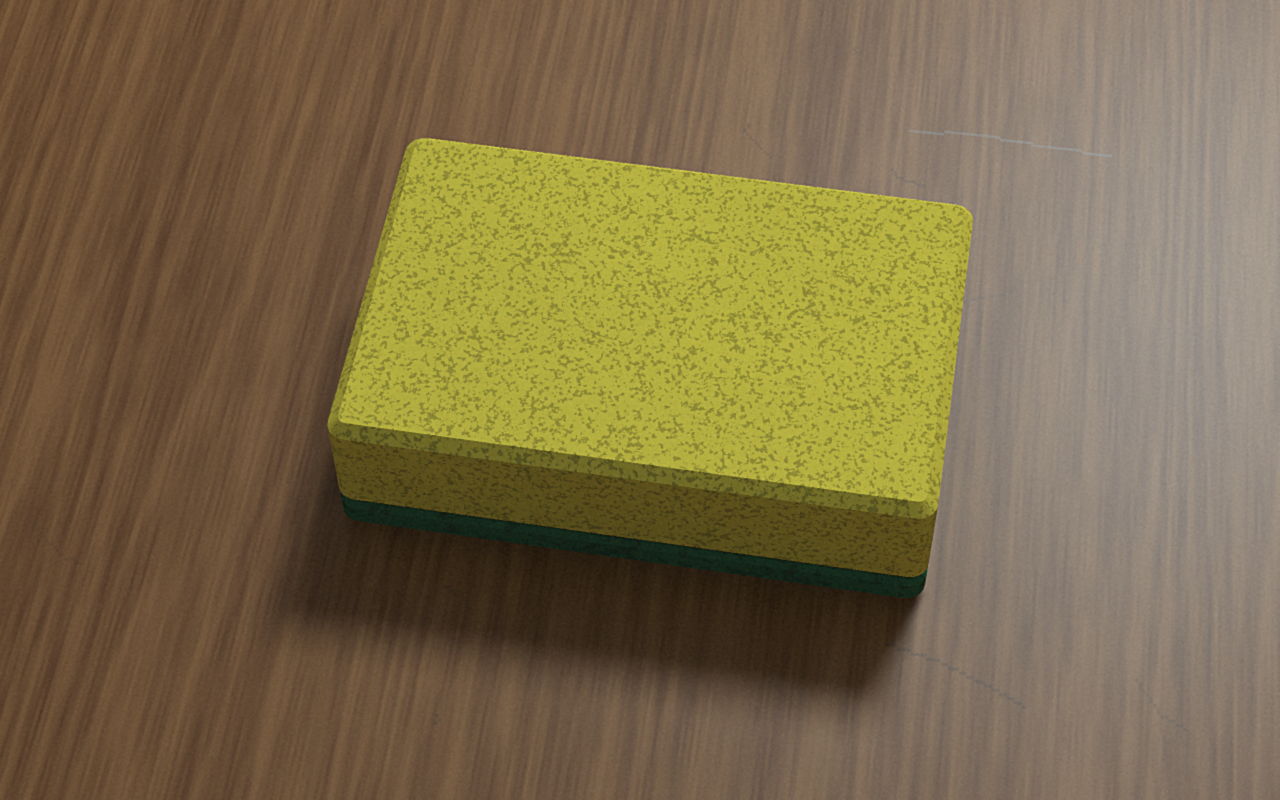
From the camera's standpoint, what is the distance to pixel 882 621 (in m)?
0.442

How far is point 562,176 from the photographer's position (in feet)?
1.515

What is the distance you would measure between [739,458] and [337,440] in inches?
2.64

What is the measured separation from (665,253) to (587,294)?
0.053 feet

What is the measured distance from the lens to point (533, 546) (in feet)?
1.480

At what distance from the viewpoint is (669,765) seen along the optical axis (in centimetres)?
42.7

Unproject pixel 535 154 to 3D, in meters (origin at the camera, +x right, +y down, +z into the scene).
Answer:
(-0.019, -0.044, 0.465)

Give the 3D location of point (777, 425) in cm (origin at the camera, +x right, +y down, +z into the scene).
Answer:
(2.3, 0.4, 43.1)

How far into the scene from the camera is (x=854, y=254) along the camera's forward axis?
45.1cm

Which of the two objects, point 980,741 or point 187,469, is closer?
point 980,741

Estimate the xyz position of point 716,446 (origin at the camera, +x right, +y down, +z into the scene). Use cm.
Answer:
(1.3, 0.8, 42.9)

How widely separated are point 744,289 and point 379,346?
0.063 meters

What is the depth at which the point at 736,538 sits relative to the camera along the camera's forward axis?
437 millimetres

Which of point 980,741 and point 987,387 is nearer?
point 980,741

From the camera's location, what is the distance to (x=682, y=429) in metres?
0.431

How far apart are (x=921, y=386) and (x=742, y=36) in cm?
11.2

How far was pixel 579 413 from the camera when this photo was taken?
43.3cm

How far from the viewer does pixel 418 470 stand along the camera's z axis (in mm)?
436

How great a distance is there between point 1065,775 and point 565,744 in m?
0.082

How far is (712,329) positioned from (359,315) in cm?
6.1
